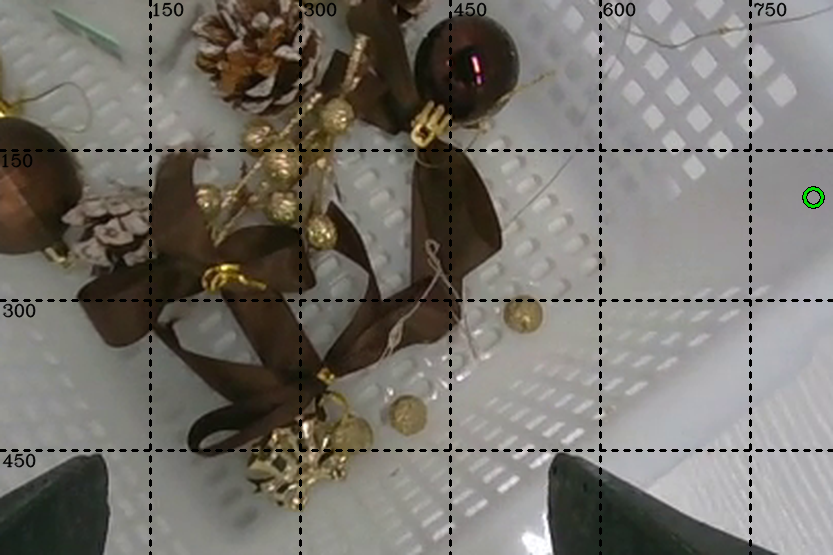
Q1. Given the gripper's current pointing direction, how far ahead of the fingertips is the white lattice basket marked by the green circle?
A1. 8.8 cm in the pointing direction.

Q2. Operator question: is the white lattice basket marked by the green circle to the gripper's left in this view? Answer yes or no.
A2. No.

